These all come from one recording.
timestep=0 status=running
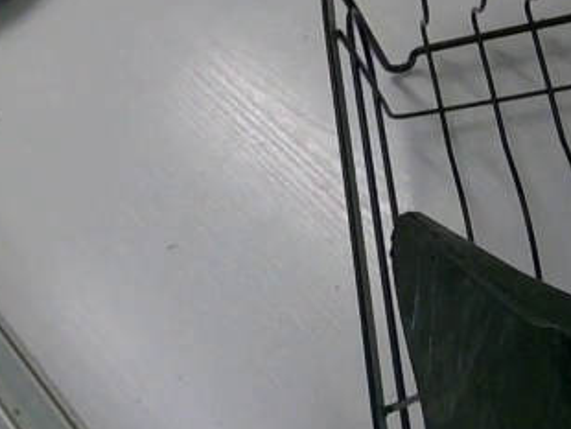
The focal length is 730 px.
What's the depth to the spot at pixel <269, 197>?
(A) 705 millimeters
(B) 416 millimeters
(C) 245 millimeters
B
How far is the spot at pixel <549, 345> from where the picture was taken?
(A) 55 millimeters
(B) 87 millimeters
B
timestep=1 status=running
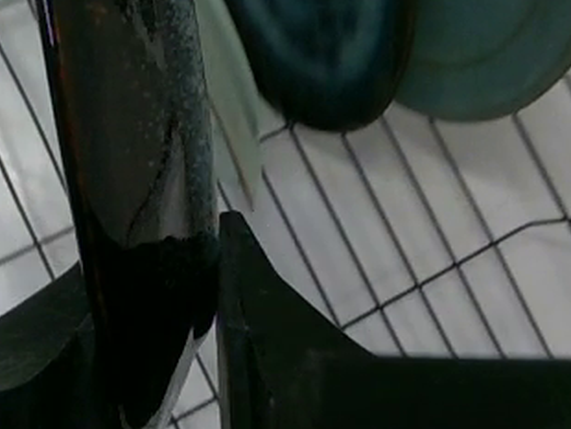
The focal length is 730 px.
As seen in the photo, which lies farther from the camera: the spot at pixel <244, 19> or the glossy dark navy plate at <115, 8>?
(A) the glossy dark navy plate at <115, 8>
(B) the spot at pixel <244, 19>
B
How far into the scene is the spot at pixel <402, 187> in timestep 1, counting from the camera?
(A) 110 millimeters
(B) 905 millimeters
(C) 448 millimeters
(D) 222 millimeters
C
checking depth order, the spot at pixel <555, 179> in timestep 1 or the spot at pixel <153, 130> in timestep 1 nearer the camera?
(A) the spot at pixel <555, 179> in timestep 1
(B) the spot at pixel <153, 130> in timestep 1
B
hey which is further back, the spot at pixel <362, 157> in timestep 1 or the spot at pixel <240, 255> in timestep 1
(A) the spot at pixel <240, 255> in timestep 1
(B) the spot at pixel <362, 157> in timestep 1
B
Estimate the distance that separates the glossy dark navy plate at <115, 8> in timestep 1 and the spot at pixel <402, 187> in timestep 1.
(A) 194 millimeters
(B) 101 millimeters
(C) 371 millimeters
C
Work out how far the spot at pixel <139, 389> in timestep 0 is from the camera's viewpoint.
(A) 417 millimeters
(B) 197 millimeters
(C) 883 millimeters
A
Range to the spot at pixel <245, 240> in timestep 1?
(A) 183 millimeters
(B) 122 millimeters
B
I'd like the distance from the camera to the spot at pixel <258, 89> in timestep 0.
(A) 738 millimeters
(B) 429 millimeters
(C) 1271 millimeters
B
